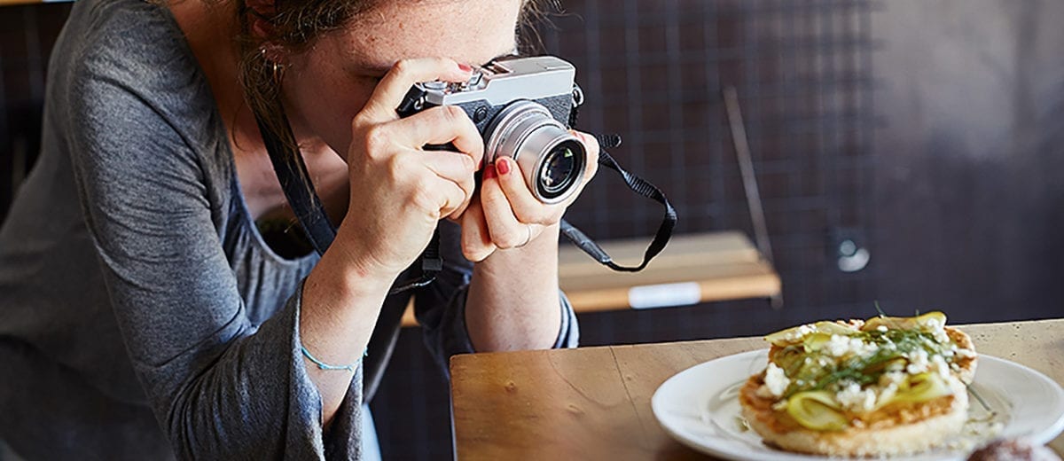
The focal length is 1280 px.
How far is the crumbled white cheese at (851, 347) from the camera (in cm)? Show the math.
Endpoints: (825, 346), (876, 346)
True span: about 3.0 cm
Span in the image = 876 - 825 = 51 px
Distance from the camera = focal length * true span / span in the image = 1280 * 3.0 / 51 = 75.3 cm
